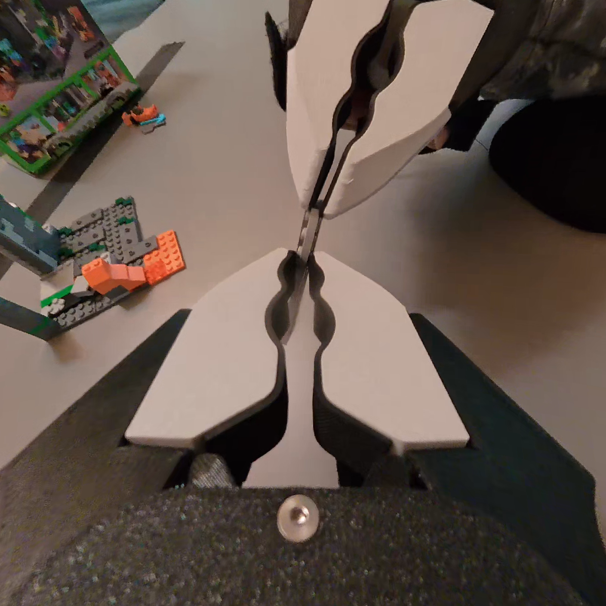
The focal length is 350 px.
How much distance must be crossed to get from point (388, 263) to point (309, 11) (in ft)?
0.516

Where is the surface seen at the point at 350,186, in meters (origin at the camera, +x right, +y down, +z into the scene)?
(0.017, -0.042, 0.119)

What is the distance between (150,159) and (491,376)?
394 mm

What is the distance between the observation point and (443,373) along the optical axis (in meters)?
0.078

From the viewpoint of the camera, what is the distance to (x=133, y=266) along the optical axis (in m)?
0.300

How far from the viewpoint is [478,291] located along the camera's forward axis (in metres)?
0.216

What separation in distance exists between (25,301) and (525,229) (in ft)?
1.362

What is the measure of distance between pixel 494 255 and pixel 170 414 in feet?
0.732

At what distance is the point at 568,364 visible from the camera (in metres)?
0.185

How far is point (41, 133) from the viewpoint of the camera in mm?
411

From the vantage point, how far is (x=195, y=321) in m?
0.091

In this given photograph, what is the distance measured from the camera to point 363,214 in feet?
0.881

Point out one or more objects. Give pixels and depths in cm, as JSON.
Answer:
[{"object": "thin grey lego plate", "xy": [311, 229], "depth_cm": 12.6}, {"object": "table", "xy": [204, 157], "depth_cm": 36.0}]

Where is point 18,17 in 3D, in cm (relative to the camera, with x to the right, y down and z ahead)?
(-31.0, -31.3, 35.7)

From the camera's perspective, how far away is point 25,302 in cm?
31.9
